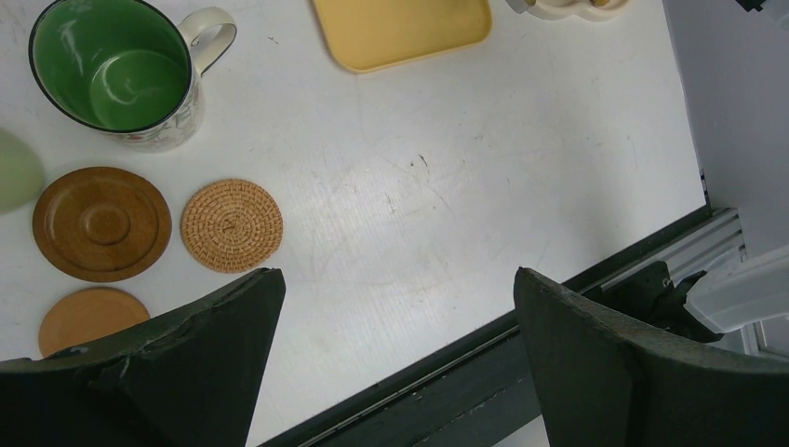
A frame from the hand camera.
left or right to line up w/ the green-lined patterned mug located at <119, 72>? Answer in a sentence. The answer is left.
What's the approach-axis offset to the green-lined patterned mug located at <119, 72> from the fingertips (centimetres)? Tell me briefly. Approx. 27.2 centimeters.
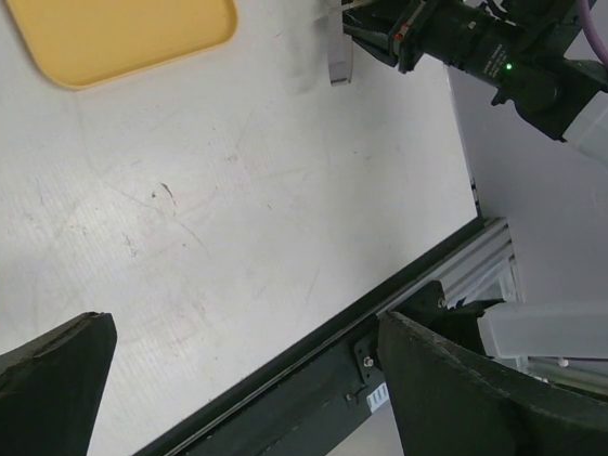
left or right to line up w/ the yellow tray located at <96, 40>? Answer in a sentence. The answer is left.
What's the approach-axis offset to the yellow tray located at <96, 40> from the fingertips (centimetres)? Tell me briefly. Approx. 35.6 centimeters.
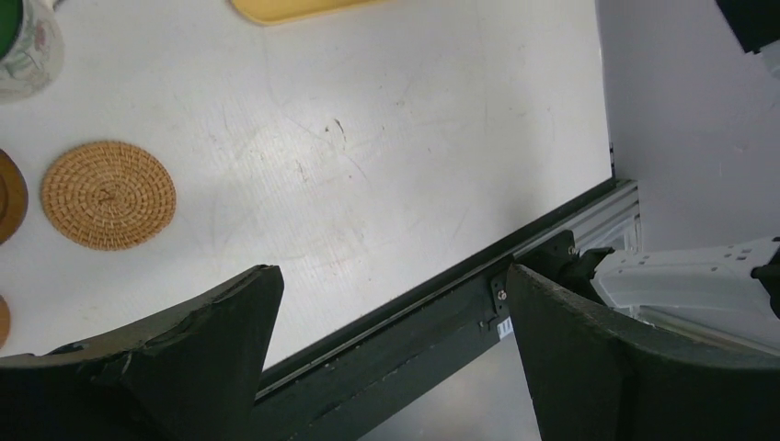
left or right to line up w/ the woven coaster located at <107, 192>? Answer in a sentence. The answer is left.
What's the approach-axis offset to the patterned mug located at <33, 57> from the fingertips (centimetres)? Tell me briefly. Approx. 17.2 centimeters.
